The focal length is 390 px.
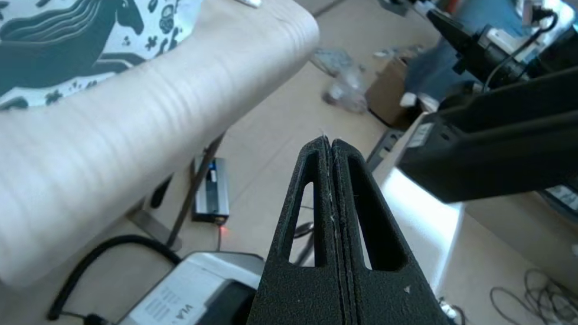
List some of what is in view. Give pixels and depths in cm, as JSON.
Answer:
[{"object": "printed bag", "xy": [71, 29], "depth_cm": 24.0}]

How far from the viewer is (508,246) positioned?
5.596 feet

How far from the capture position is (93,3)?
0.241 metres

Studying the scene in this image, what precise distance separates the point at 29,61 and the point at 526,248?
1.930 meters

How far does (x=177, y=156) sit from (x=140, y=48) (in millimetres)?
93

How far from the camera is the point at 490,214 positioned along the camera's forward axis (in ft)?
5.467

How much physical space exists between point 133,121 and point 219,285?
567 millimetres

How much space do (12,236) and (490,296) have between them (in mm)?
1648

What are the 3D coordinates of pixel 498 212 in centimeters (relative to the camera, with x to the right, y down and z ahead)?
(90.7, 21.5, 164.5)

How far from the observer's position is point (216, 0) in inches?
17.36

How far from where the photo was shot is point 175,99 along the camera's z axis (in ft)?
1.064

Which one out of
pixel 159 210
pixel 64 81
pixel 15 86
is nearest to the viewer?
pixel 15 86

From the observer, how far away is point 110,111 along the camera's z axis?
0.287 metres

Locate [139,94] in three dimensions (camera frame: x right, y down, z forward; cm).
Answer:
(-11.9, -5.5, 30.8)

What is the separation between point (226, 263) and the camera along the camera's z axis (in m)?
0.816

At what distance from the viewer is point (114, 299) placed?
3.106 ft

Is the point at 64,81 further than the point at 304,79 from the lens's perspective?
No

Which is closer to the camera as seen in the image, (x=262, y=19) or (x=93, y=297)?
(x=262, y=19)
